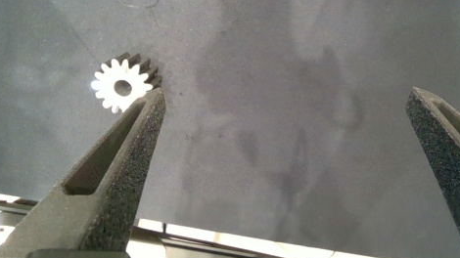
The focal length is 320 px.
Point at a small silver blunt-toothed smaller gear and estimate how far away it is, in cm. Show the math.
Pixel: (127, 78)
Endpoints: (98, 98), (149, 61)
Span in pixels = √((149 − 98)² + (98 − 61)²) = 63 px
Physical span ≈ 5.4 cm
Distance = focal length × physical span ÷ span in pixels = 320 × 5.4 ÷ 63 = 27.4 cm
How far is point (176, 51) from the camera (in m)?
0.290
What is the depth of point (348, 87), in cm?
30.4
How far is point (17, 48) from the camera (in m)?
0.288
